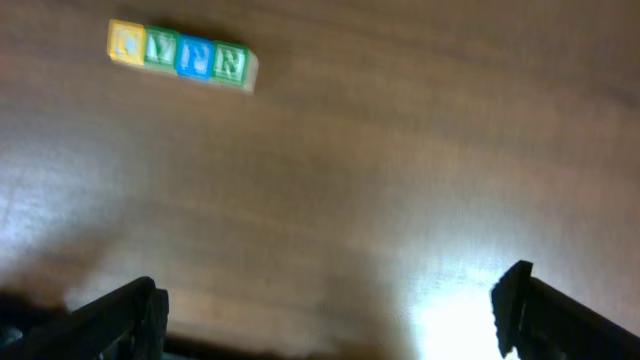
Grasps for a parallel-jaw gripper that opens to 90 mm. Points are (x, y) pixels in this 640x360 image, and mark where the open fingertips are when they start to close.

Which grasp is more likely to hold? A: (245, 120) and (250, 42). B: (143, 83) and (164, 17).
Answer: B

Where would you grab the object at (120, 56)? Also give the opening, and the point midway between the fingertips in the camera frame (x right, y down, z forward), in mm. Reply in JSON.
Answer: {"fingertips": [[184, 90], [195, 28]], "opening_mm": 56, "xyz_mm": [-116, -109, 295]}

